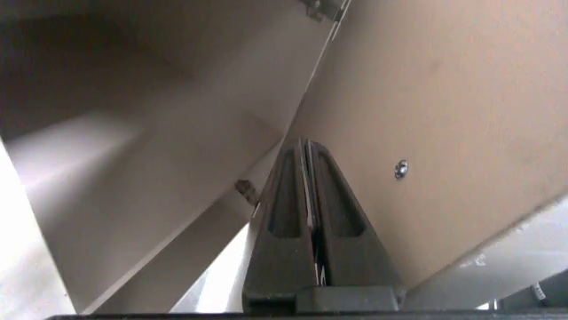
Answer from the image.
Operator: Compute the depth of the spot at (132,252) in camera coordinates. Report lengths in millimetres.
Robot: 270 millimetres.
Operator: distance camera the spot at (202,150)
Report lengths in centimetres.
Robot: 39.5 centimetres.
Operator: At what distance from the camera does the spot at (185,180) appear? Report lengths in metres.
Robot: 0.350 metres.
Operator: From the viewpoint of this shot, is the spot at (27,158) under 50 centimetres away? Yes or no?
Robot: Yes.
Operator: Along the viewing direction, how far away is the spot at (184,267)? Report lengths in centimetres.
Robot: 53.8 centimetres.
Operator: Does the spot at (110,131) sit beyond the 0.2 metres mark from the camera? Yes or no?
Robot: Yes.
